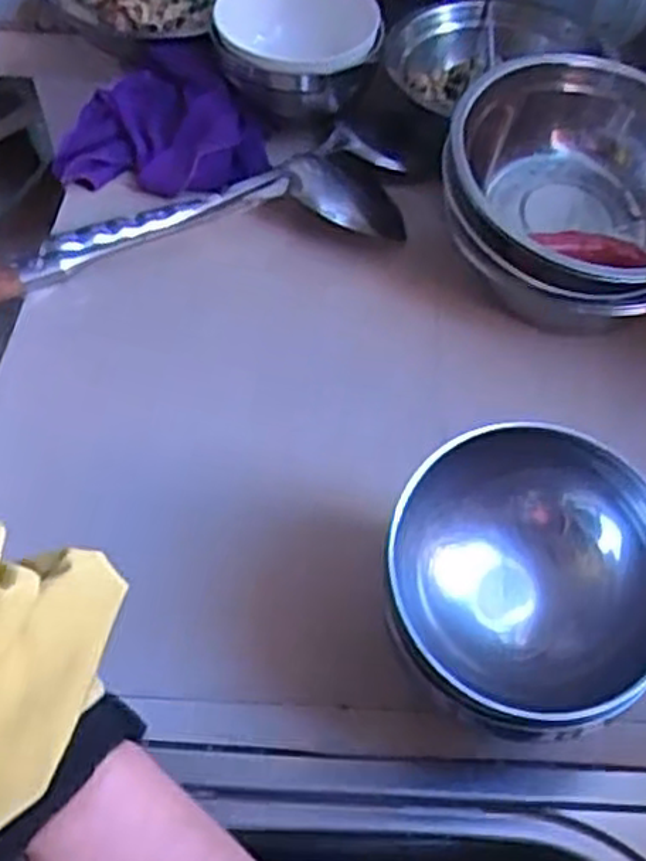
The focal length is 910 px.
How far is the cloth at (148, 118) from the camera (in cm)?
73.3
